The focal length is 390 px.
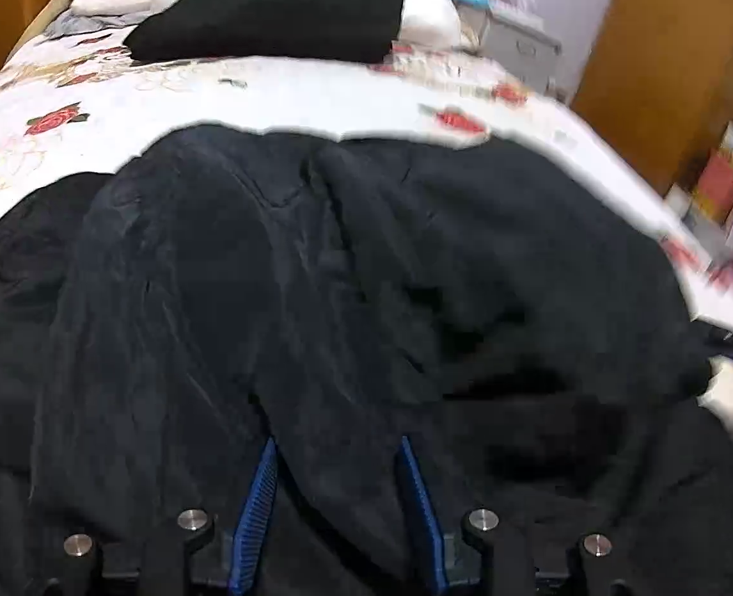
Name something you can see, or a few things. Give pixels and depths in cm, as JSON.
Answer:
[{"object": "black coat", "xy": [340, 285], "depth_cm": 14.0}]

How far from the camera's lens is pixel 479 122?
558 mm

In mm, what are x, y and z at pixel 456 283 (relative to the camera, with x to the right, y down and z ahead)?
(34, -6, 145)

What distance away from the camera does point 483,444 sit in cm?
11.6

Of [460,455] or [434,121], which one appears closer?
[460,455]

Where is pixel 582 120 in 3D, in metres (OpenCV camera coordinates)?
(1.233, -1.033, 1.834)

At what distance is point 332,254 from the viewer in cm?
14.8

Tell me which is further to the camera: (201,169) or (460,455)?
(201,169)

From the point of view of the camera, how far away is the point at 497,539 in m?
0.062

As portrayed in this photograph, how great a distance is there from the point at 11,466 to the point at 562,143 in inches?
31.82

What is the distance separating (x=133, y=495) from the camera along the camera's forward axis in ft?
0.267

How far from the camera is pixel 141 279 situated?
0.120m

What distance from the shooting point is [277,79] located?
0.523m

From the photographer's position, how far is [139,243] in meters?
0.129

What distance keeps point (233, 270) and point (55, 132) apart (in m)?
0.444

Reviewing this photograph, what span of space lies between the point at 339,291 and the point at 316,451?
0.190 feet

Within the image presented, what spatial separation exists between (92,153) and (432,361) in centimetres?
38.7

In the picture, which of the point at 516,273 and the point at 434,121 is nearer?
the point at 516,273
